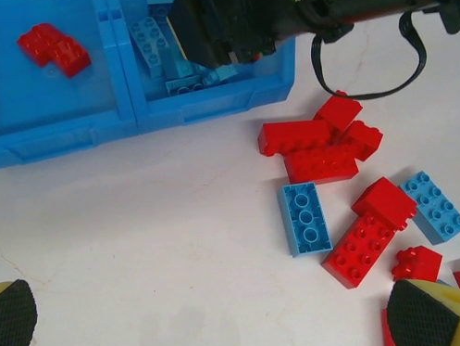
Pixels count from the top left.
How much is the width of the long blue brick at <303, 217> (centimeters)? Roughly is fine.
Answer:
My estimate is 4 centimeters.
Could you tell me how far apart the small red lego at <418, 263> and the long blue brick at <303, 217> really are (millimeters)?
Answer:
102 millimeters or so.
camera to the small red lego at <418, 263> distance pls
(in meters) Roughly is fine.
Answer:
It's 0.31 meters away.
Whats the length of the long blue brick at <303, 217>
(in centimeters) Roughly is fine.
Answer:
Roughly 6 centimeters at its longest.
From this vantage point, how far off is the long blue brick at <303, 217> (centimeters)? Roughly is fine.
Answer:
Its depth is about 34 centimeters.
